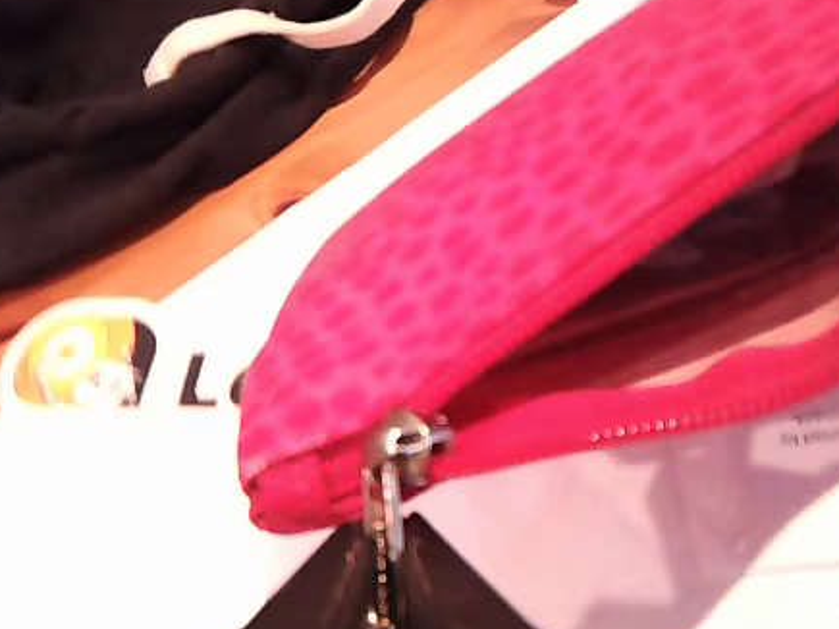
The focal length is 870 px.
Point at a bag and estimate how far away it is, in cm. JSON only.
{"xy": [562, 274], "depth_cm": 11.5}
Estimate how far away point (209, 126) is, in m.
0.274
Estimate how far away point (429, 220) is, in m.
0.133
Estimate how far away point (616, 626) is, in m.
0.187
